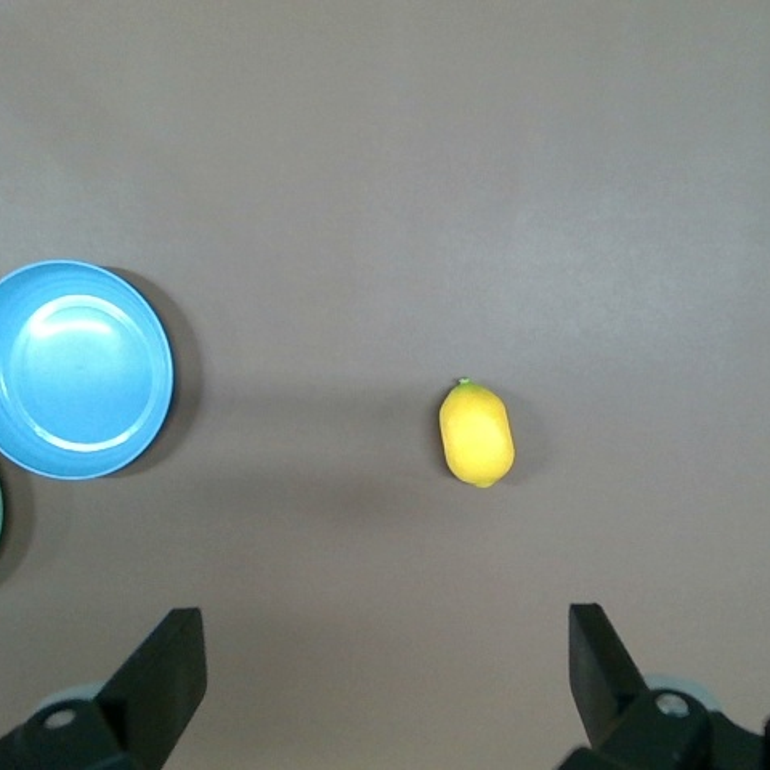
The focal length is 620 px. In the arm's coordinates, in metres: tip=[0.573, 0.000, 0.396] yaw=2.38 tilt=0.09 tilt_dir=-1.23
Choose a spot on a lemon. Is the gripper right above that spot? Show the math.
Lemon: pixel (474, 413)
Where the gripper would land: (447, 429)
Error right in the picture ≈ 0.023 m
Error up in the picture ≈ 0.014 m
Picture right, in the arm's axes = (cos(yaw), sin(yaw)) = (cos(2.38), sin(2.38)) = (-0.724, 0.690)
Picture up, in the arm's axes = (-sin(yaw), cos(yaw)) = (-0.690, -0.724)
Move = error right * picture right + error up * picture up = 0.023 * (-0.724, 0.690) + 0.014 * (-0.690, -0.724) = (-0.026, 0.006) m
New position = tip + move = (0.573, 0.000) + (-0.026, 0.006) = (0.547, 0.006) m
Distance to move = sqrt((-0.026)^2 + 0.006^2) = 0.027 m
Lined up (within 0.02 m)? 0.027 >= 0.02, so no
